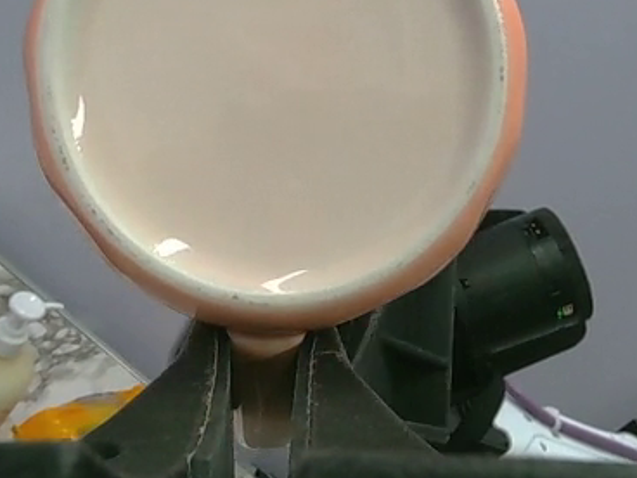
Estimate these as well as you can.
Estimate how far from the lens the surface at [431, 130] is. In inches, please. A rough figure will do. 4 inches.
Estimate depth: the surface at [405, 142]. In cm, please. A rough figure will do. 11 centimeters.
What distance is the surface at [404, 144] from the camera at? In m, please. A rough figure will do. 0.11 meters.
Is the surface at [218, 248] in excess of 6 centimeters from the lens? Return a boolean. True
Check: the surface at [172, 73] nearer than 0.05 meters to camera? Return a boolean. False
